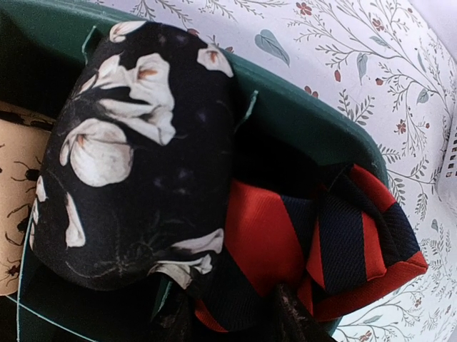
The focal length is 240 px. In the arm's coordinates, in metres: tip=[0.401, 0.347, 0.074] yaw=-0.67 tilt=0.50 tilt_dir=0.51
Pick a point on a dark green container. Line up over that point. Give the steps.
Dark green container: pixel (50, 35)
Spot straight below the gripper: (232, 293)
Error right in the image ≈ -0.073 m
Error up in the image ≈ 0.105 m
Image right, in the arm's axes = (cos(yaw), sin(yaw)) = (cos(-0.67), sin(-0.67)) = (0.784, -0.621)
Image up, in the arm's axes = (-sin(yaw), cos(yaw)) = (0.621, 0.784)
Move = error right × image right + error up × image up = -0.073 × (0.784, -0.621) + 0.105 × (0.621, 0.784) = (0.008, 0.128) m
Target = tip + move = (0.401, 0.347) + (0.008, 0.128) = (0.409, 0.475) m
Distance to move = √(0.008² + 0.128²) = 0.128 m
Already lined up (within 0.02 m)? 0.128 ≥ 0.02, so no
